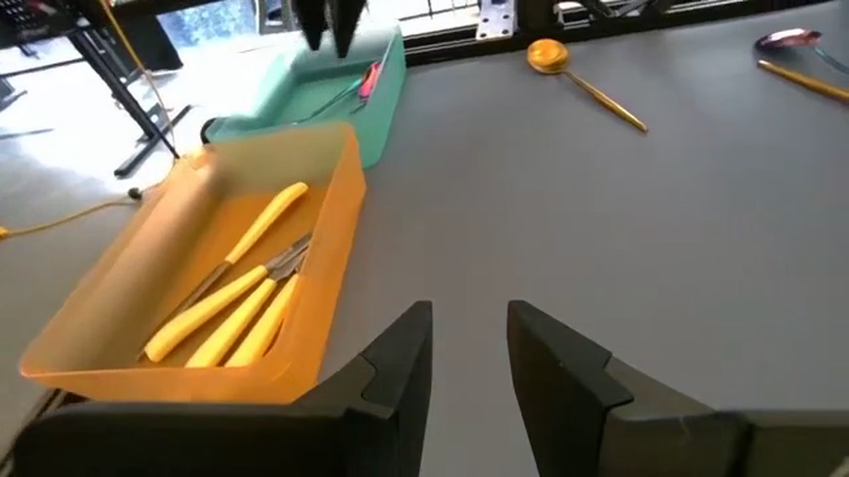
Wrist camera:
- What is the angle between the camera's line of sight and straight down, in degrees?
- about 45 deg
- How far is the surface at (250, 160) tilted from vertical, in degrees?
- about 6 deg
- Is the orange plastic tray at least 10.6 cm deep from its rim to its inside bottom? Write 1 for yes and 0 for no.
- 0
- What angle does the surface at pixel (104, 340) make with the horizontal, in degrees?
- about 82 deg
